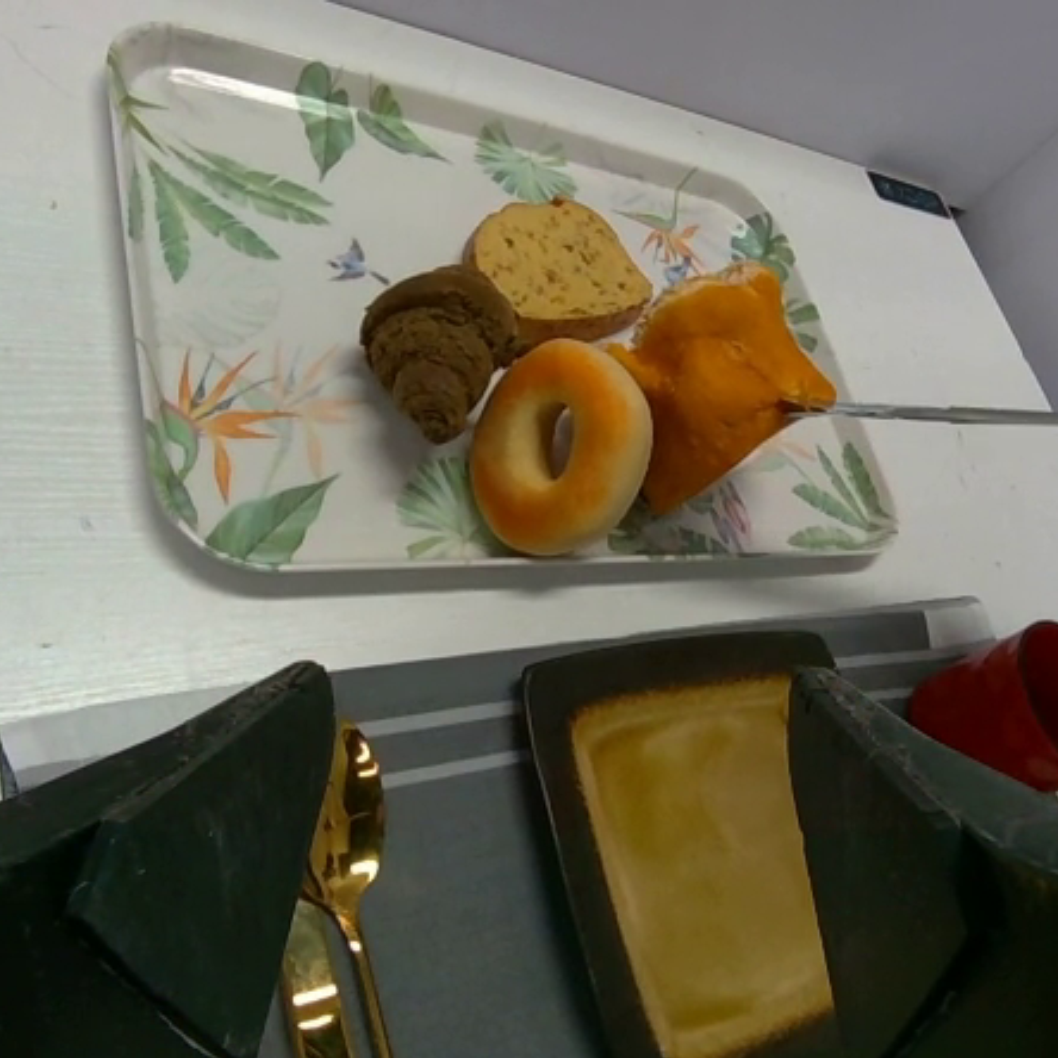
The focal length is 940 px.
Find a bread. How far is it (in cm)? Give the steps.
Pixel: (716, 384)
Edges: (663, 296), (746, 456)
Span in the image = sqrt((746 - 663)^2 + (456 - 296)^2) = 180 px
Physical span: about 8.5 cm
Distance = focal length * physical span / span in the image = 940 * 8.5 / 180 = 44.4 cm
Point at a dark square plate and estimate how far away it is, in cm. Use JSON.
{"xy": [704, 861], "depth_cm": 42.7}
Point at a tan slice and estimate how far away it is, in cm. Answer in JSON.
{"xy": [556, 268], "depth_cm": 51.5}
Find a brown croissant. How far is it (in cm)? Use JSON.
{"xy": [430, 346], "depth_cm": 40.9}
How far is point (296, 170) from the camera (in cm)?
48.4
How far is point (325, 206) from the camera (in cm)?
48.2
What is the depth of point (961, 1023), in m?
0.081
